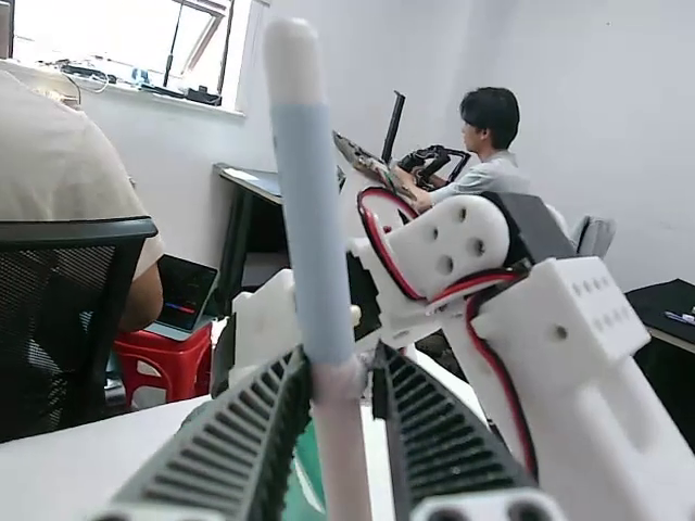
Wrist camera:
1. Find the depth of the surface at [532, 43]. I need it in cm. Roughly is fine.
287 centimeters
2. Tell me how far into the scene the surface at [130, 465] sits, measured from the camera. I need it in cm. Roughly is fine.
45 centimeters
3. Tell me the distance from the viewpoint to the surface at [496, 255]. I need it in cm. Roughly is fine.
14 centimeters
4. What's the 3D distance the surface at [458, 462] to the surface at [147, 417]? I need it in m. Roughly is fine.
0.51 meters
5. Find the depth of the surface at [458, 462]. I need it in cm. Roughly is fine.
9 centimeters
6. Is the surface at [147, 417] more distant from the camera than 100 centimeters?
No
